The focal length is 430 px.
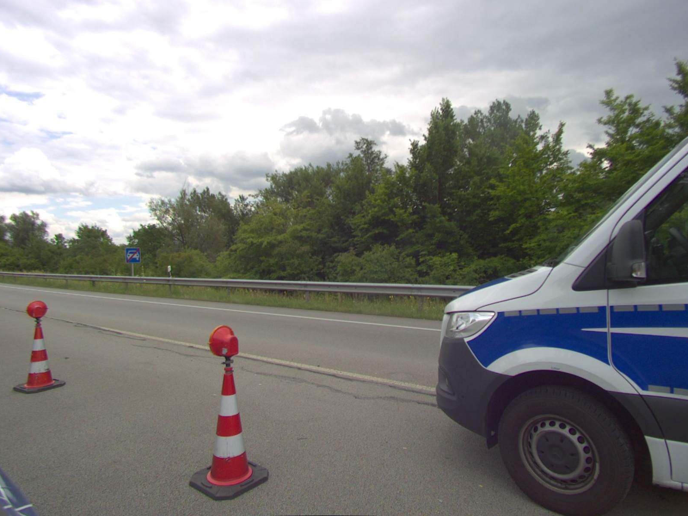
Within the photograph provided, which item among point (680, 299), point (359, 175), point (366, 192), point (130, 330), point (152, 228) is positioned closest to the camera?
point (680, 299)

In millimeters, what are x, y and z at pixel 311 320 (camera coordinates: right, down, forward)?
(-803, 1477, 10392)

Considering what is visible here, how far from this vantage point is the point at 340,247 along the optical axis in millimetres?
20857

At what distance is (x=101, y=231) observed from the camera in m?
62.8

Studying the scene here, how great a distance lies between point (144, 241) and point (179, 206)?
6058 millimetres

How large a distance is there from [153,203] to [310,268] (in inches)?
1471

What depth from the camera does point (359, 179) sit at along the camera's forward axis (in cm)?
2174

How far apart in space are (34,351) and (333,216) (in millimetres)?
16158

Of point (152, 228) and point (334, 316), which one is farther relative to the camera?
point (152, 228)

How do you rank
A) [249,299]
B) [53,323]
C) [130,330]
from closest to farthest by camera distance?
[130,330]
[53,323]
[249,299]

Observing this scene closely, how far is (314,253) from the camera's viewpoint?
2331 cm

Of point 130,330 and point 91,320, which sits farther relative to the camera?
point 91,320

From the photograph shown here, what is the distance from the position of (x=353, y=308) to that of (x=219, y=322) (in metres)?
4.50

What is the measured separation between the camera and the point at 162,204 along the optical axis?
48460 millimetres

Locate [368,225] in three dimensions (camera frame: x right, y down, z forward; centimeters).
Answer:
(107, -142, 1928)

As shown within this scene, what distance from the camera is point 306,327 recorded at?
957 centimetres

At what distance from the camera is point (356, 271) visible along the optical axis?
16949 millimetres

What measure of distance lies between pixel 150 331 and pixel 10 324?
176 inches

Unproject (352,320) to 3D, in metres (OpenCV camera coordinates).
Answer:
(0.21, 1.49, 10.66)

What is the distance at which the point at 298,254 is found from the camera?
19267 millimetres

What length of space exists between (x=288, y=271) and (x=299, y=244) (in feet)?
7.13

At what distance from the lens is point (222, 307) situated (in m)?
13.8
